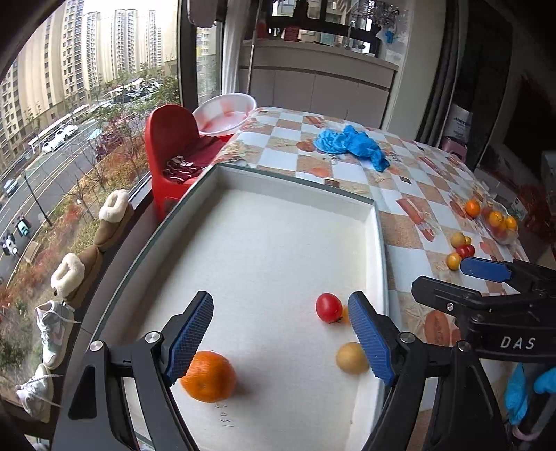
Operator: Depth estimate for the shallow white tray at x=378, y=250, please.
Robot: 0.20m
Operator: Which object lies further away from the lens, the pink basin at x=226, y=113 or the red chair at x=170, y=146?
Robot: the pink basin
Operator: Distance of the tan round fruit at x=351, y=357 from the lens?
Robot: 0.13m
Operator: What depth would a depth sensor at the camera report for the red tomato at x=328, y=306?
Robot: 0.16m
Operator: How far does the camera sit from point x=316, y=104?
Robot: 1.38m
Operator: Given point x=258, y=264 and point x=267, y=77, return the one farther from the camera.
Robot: point x=267, y=77
